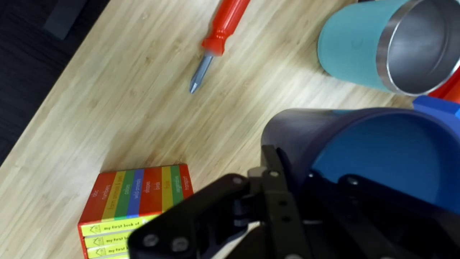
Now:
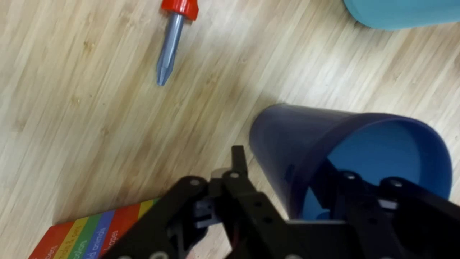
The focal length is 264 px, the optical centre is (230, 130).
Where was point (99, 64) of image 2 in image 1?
[153, 72]
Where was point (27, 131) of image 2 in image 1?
[97, 108]
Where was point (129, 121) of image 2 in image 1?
[164, 112]
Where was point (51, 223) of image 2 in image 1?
[99, 172]
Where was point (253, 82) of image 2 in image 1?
[250, 99]
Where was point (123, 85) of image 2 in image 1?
[165, 88]
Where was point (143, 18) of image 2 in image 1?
[187, 47]
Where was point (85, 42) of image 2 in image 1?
[147, 57]
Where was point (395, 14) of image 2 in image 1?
[345, 76]
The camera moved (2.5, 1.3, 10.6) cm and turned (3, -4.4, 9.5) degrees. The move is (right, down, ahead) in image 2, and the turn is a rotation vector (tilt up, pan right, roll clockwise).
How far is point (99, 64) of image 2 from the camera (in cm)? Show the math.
In image 1: (153, 72)
Lens distortion: small
Without the rotation = (153, 72) rotated by (-3, 4.4, -9.5) degrees = (168, 99)
Shift in x = 168 - 99 = 69 px
Pixels from centre = 168 - 230 = -62 px
Depth = (focal length * move right - pixels from centre * move ahead) / shift = (264 * 2.5 - (-62) * 10.6) / 69 = (660 - (-657.2)) / 69 = 1317.2 / 69 = 19.1 cm
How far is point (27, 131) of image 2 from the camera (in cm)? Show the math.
In image 1: (97, 108)
Lens distortion: small
Without the rotation = (97, 108) rotated by (-3, 4.4, -9.5) degrees = (121, 142)
Shift in x = 121 - 27 = 94 px
Pixels from centre = 121 - 230 = -109 px
Depth = (focal length * move right - pixels from centre * move ahead) / shift = (264 * 2.5 - (-109) * 10.6) / 94 = (660 - (-1155.4)) / 94 = 1815.4 / 94 = 19.3 cm
